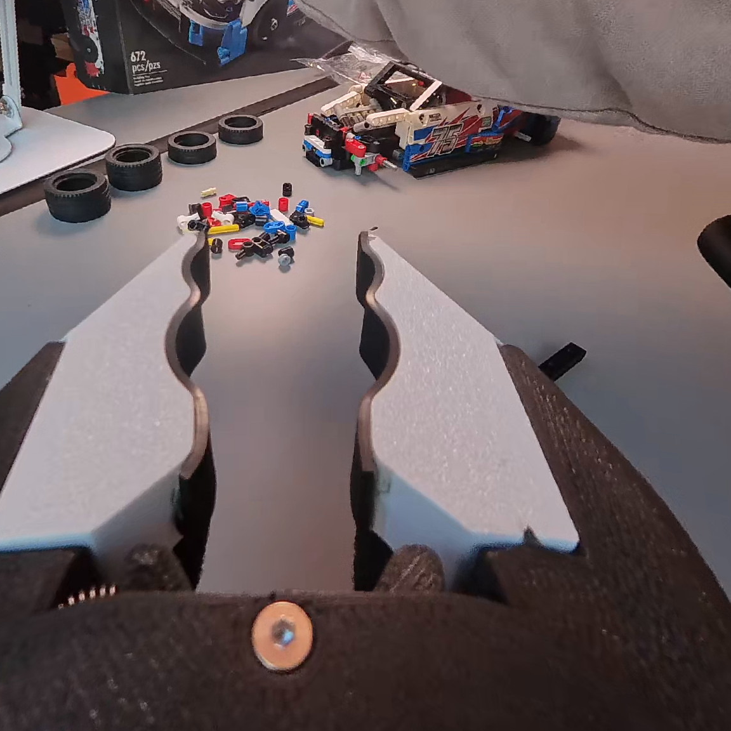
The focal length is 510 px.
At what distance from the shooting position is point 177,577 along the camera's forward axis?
60mm

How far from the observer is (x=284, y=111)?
50.9cm

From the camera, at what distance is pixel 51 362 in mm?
82

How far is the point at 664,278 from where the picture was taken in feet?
1.176

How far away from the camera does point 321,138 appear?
418 mm

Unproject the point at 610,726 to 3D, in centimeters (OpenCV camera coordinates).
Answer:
(2.0, 3.0, 5.4)

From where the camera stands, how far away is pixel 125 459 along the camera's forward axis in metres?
0.070

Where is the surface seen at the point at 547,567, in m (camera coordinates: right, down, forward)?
(0.020, 0.023, 0.069)

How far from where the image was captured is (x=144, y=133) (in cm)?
43.6

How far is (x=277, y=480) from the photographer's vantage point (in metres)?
0.216

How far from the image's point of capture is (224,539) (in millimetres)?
195

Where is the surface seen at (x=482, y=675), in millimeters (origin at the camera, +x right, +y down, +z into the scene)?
(10, 28, 55)
